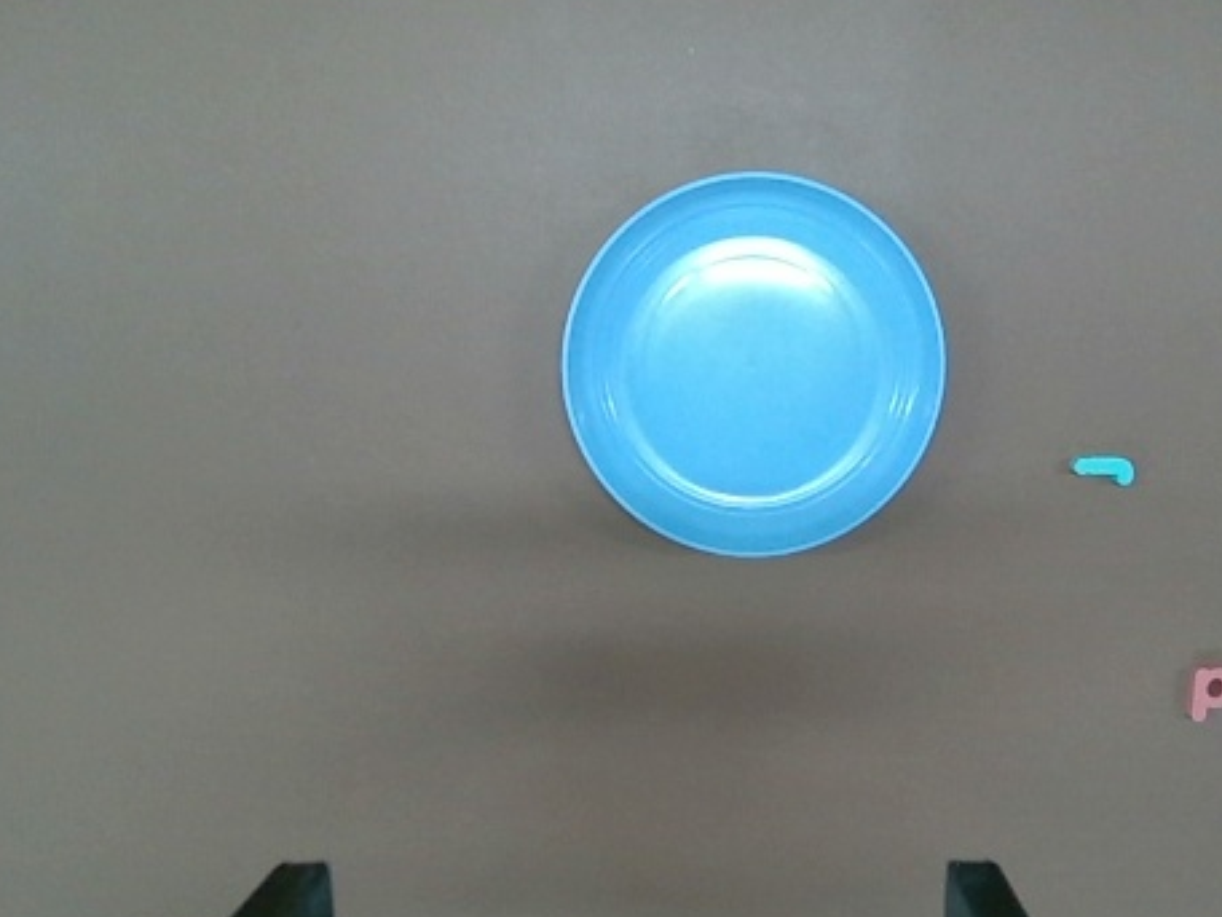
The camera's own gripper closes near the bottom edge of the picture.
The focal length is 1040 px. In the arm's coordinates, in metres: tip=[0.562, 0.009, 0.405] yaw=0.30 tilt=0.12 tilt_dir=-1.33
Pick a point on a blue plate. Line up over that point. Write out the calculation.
Blue plate: at (757, 331)
Where the gripper would land: (693, 452)
Error right in the picture ≈ 0.035 m
Error up in the picture ≈ 0.062 m
Picture right, in the arm's axes = (cos(yaw), sin(yaw)) = (cos(0.30), sin(0.30)) = (0.955, 0.296)
Picture up, in the arm's axes = (-sin(yaw), cos(yaw)) = (-0.296, 0.955)
Move = error right × picture right + error up × picture up = 0.035 × (0.955, 0.296) + 0.062 × (-0.296, 0.955) = (0.015, 0.070) m
New position = tip + move = (0.562, 0.009) + (0.015, 0.070) = (0.577, 0.079) m
Length of the move = √(0.015² + 0.070²) = 0.072 m
Lined up already (within 0.02 m)? 0.072 ≥ 0.02, so no
